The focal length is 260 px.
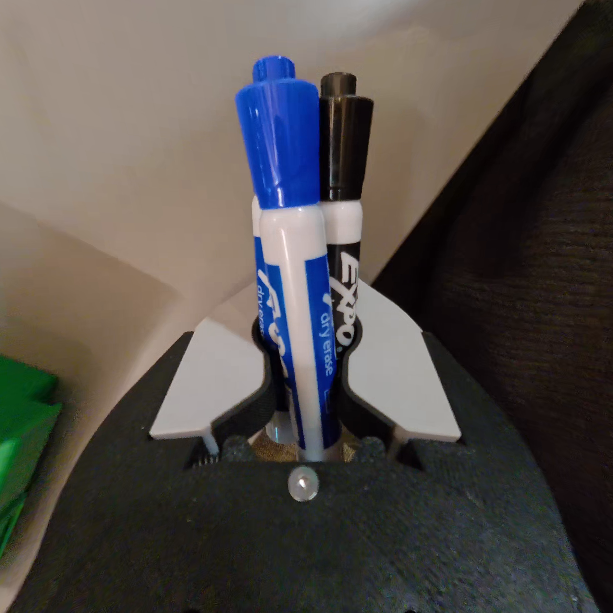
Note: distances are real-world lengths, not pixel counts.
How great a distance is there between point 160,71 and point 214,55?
0.028 metres

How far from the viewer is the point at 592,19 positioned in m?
0.162

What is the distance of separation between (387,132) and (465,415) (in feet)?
0.513

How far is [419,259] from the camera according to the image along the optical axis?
18.9 centimetres

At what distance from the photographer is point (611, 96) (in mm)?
147

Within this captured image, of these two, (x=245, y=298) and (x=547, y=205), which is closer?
(x=245, y=298)

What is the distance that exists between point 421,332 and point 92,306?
0.177 meters

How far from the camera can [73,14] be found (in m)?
0.122

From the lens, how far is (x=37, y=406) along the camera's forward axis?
0.437ft

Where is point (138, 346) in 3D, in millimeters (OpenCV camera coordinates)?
(-104, 25, 163)

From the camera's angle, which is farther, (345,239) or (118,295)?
(118,295)

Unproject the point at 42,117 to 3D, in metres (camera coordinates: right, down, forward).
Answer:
(-0.131, -0.093, 0.130)

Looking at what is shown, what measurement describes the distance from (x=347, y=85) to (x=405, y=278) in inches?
5.76

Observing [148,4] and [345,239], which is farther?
[148,4]

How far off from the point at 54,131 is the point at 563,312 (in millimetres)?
285

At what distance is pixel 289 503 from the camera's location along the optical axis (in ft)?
0.156

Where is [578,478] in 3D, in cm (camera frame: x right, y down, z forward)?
(13.9, 8.8, 13.3)

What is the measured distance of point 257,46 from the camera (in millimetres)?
135

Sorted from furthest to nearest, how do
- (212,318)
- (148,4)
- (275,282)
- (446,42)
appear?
1. (446,42)
2. (148,4)
3. (212,318)
4. (275,282)

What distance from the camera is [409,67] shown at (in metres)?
0.146

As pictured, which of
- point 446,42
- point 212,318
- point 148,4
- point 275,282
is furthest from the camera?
point 446,42

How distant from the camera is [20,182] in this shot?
13.5 centimetres

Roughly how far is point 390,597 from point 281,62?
3.75 inches
